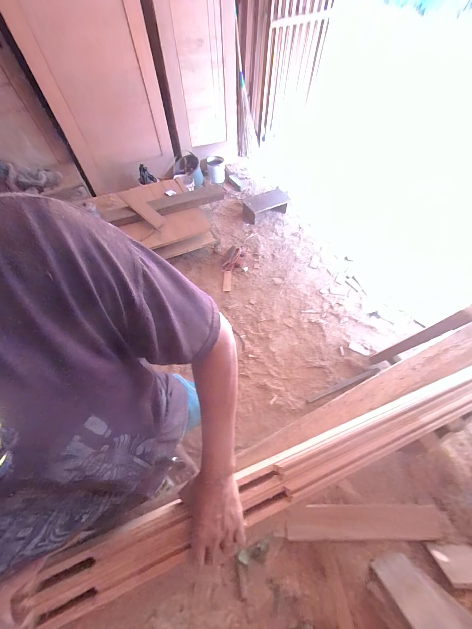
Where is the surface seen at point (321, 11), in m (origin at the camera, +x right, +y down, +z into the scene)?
(0.387, -1.365, 1.063)

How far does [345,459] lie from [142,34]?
2.48 metres

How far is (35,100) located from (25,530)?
211.0cm

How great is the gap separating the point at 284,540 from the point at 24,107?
102.33 inches

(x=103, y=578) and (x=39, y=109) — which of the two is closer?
(x=103, y=578)

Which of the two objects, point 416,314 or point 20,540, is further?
point 416,314

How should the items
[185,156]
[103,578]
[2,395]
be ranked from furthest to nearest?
[185,156] > [103,578] > [2,395]

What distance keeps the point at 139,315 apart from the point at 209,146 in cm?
221.9

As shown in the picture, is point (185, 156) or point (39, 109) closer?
point (39, 109)

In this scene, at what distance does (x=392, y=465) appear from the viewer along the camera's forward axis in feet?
3.48

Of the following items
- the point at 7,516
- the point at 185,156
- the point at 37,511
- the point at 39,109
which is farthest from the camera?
the point at 185,156

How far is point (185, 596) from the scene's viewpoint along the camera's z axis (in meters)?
0.87

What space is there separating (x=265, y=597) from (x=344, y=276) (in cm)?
172.5

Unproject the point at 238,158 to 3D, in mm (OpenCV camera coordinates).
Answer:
(28, -1510, 2281)

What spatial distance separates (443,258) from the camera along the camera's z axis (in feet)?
5.42

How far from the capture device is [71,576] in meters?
0.36

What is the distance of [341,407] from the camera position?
2.011 ft

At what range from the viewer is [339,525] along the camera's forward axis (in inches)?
36.28

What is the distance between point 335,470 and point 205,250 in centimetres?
164.6

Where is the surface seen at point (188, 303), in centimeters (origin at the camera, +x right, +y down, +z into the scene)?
(-5.8, -1.3, 28.7)

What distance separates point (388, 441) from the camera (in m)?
0.48

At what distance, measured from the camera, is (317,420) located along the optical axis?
59.5cm

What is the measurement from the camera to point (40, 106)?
1405 mm
